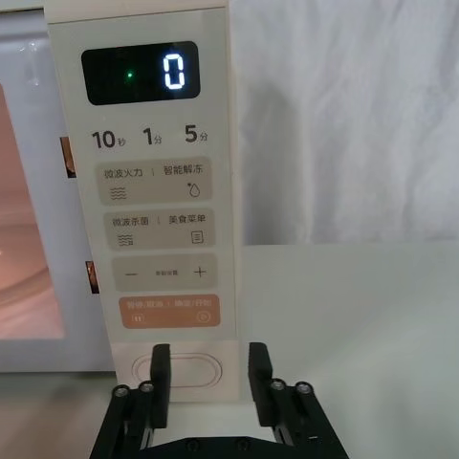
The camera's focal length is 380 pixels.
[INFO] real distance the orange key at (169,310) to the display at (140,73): 13cm.
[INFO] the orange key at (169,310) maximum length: 6cm.
